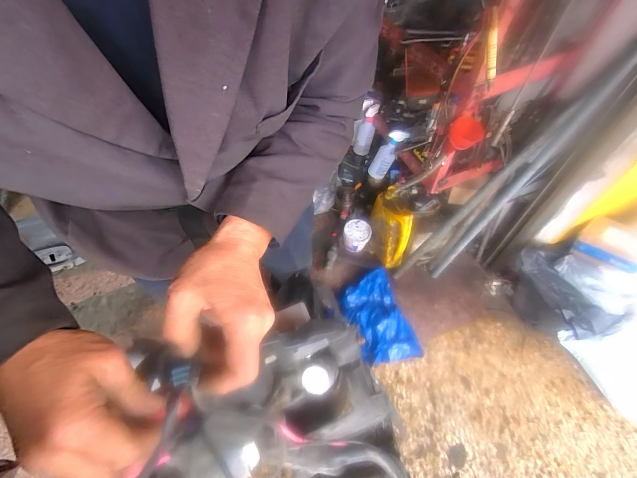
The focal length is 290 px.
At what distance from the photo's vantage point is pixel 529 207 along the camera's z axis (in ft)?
3.542

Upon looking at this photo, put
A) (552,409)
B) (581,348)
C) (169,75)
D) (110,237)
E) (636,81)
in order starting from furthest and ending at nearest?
(581,348)
(552,409)
(636,81)
(110,237)
(169,75)

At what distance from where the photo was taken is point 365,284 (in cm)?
121.8

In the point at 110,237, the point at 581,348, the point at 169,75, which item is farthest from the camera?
the point at 581,348

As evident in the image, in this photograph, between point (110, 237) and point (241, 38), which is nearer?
point (241, 38)

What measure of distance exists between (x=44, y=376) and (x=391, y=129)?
1158 mm

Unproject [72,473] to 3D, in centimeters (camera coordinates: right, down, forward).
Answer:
(-16.1, 15.3, 19.2)

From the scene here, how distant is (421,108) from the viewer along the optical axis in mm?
1152

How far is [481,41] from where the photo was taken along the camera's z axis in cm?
70.8

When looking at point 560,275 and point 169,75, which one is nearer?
point 169,75

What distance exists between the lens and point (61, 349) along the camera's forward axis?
0.205 meters

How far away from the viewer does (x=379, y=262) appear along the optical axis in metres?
1.299

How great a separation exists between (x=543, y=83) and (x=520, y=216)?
459mm

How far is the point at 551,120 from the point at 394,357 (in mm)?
876

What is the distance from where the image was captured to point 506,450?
92.5 centimetres

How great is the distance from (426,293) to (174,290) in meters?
1.186

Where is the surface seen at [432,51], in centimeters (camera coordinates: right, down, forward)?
(33.4, -55.0, 86.3)

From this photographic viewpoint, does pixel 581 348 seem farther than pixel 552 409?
Yes

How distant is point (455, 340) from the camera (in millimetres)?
1126

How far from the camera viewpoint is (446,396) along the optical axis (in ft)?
3.300

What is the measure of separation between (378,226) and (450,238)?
0.964ft

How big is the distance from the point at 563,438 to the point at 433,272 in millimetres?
659

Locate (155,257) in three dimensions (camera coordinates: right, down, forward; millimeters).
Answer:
(-269, 30, 485)
